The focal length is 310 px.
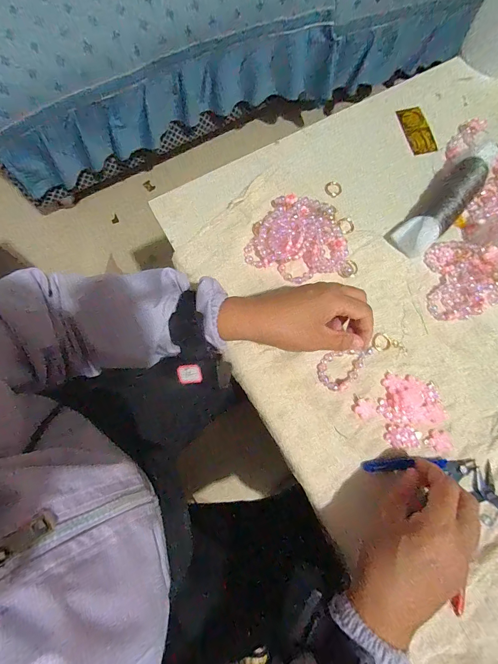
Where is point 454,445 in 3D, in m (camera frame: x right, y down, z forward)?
(0.233, 0.129, 0.356)

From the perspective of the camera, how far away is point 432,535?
0.258m

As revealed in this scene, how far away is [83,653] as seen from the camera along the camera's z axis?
0.132 m

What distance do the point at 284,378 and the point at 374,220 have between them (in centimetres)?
25.4

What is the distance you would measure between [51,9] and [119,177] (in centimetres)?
42.0

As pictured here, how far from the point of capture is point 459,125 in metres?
0.468

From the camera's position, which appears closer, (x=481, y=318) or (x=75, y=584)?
(x=75, y=584)

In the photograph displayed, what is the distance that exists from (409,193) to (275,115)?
0.762 metres

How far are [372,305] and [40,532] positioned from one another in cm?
38.0

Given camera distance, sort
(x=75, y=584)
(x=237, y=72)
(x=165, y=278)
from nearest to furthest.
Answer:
(x=75, y=584) → (x=165, y=278) → (x=237, y=72)

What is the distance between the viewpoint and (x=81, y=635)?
0.134 metres

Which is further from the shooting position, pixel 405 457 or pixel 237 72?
pixel 237 72

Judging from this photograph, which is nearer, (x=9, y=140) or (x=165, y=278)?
(x=165, y=278)

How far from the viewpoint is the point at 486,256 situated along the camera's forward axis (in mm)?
406

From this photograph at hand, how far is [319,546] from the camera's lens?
38.0cm

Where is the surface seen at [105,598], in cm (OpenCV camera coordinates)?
(-7.0, 12.9, 15.2)

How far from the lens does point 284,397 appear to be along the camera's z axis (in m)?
0.370

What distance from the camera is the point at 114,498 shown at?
0.637 ft

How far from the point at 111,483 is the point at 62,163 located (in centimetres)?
87.3

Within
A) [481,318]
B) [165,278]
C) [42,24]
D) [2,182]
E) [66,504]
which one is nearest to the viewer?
[66,504]

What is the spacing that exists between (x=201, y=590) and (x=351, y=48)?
1.240 m

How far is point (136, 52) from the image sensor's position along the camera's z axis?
679 millimetres

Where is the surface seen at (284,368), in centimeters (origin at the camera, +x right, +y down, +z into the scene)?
(4.2, 4.4, 37.6)
